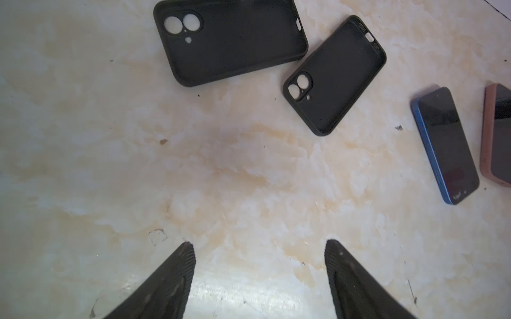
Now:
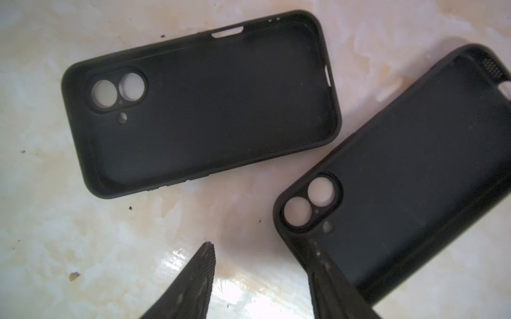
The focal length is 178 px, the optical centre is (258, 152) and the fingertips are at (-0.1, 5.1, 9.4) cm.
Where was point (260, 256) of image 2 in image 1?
[277, 118]
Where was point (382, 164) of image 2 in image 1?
[327, 67]
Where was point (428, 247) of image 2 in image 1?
[350, 104]
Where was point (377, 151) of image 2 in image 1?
[324, 61]
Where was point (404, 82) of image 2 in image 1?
[330, 32]
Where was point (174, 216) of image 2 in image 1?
[227, 99]
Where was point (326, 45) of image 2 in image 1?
[297, 9]
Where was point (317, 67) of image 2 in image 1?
[292, 21]
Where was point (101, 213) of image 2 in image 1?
[178, 99]
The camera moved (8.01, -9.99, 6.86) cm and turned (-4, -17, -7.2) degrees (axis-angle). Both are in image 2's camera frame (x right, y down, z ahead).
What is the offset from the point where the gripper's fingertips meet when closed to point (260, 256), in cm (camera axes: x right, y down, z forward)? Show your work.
In image 1: (277, 118)
Lens distortion: small
With the camera's turn undone = (277, 118) rotated by (4, 17, 7.2) degrees = (340, 108)
Disparity in y = 108 - 256 = -148 px
Pixels from centre = 108 - 152 = -44 px
Depth = (focal length * move down - pixels from centre * move ahead) / disparity = (178 * (-9.99) - (-44) * 6.86) / (-148) = (-1778.22 - (-301.84)) / (-148) = -1476.38 / (-148) = 10.0 cm
Right of the camera ≈ 0.1 cm
Down from the camera ≈ 5.5 cm
From the fingertips = (right, down, depth) - fingertips = (0.1, 5.5, 10.0) - (-0.1, 5.1, 9.4) = (0.2, 0.4, 0.6) cm
Would the fingertips close on that exact spot? yes
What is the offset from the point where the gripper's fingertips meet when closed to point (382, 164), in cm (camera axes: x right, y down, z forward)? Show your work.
In image 1: (327, 67)
Lens distortion: small, but non-square pixels can throw off triangulation
Depth ≈ 10.3 cm
Right of the camera = (x - centre x) * depth / focal length = (382 - 258) * 10.3 / 178 = 7.2 cm
Down from the camera = (y - centre y) * depth / focal length = (164 - 152) * 10.3 / 178 = 0.7 cm
From the fingertips = (right, down, depth) - fingertips = (7.2, 0.7, 10.3) - (-0.1, 5.1, 9.4) = (7.3, -4.4, 0.9) cm
Would the fingertips close on that exact spot? no
